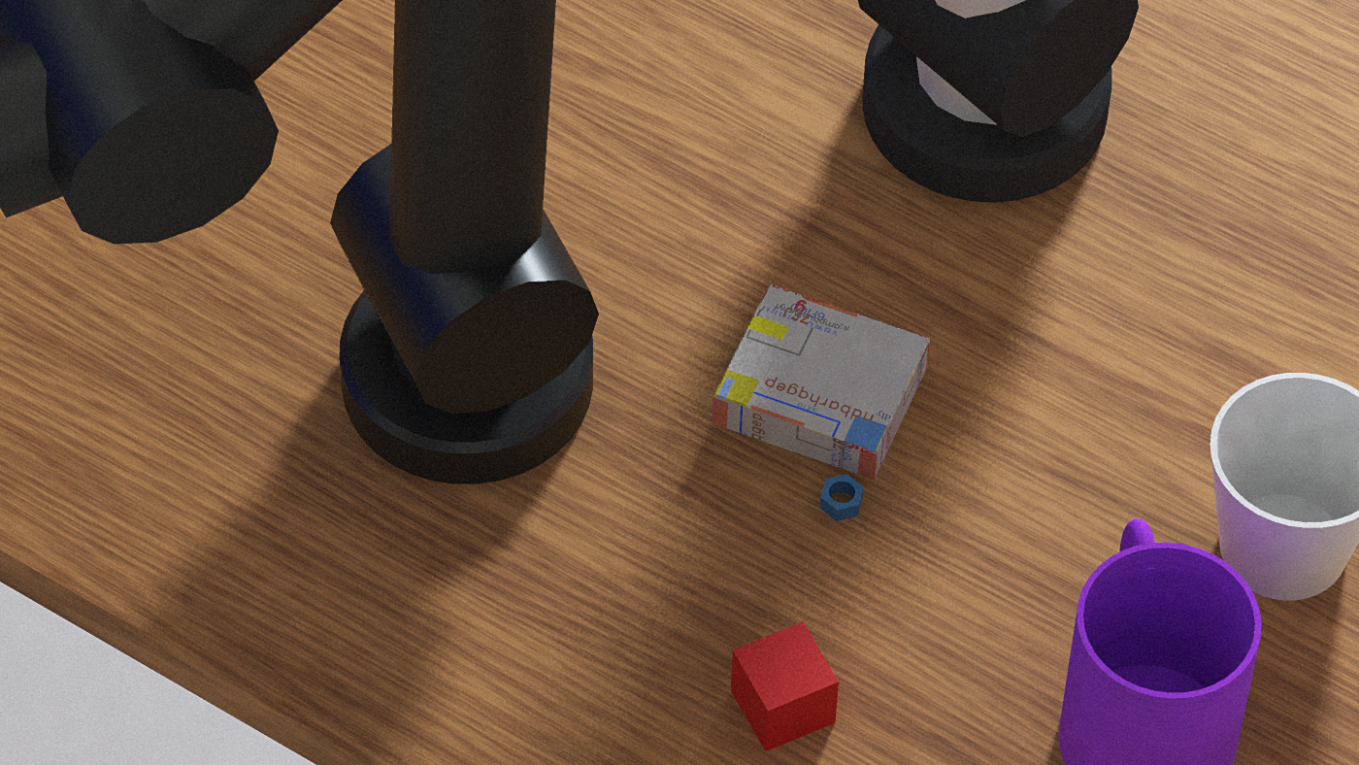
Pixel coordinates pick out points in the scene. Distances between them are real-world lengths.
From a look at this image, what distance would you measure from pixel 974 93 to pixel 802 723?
0.347 m

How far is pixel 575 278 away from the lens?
2354mm

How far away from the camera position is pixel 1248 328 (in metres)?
2.499

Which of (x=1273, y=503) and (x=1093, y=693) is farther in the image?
(x=1273, y=503)

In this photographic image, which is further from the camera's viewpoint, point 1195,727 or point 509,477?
point 509,477

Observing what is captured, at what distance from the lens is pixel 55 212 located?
2.529 metres

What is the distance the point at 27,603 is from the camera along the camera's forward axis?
10.411 ft

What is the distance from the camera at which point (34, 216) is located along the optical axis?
8.292ft

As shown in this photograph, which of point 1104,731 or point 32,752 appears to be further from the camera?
point 32,752

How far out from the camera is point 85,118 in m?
2.061

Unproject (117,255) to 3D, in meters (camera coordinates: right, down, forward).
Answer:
(-0.288, -0.065, 2.514)

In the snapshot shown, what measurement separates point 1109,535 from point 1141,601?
0.100m

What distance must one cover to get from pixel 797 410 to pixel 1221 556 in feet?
0.726

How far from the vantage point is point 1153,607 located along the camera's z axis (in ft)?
7.659

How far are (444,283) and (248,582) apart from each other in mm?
188

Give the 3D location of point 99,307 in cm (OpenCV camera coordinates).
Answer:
(-29.5, -3.8, 249.5)

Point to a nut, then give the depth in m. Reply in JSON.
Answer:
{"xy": [842, 486], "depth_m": 2.433}

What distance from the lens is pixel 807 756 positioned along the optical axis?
7.708ft

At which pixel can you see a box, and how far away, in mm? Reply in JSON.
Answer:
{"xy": [821, 382], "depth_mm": 2444}
